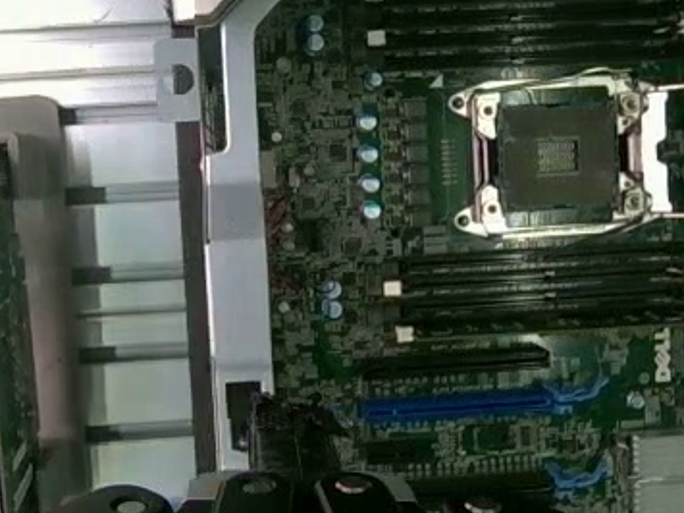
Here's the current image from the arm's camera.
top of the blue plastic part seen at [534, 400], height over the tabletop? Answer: 2.8 cm.
